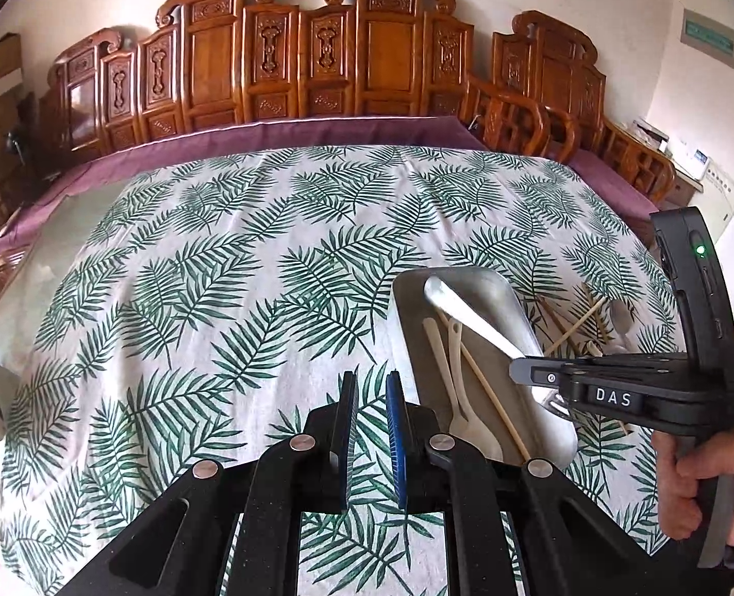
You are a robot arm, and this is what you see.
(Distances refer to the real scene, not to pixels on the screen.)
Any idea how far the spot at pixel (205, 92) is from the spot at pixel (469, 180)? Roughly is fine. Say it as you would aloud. one hundred eleven centimetres
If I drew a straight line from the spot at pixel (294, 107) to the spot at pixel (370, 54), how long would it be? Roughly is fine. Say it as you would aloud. thirty-seven centimetres
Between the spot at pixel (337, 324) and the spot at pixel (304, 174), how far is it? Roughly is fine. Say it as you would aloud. thirty-three centimetres
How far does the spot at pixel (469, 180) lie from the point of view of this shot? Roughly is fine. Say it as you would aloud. fifty-five centimetres
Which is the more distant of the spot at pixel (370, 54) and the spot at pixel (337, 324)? the spot at pixel (370, 54)
